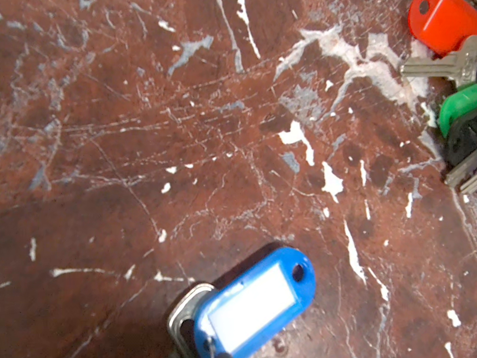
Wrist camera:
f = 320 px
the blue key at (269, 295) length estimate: 49 mm.
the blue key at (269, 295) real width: 23 mm.
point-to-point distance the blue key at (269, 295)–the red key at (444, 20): 145 mm.
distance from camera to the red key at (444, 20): 146 mm.
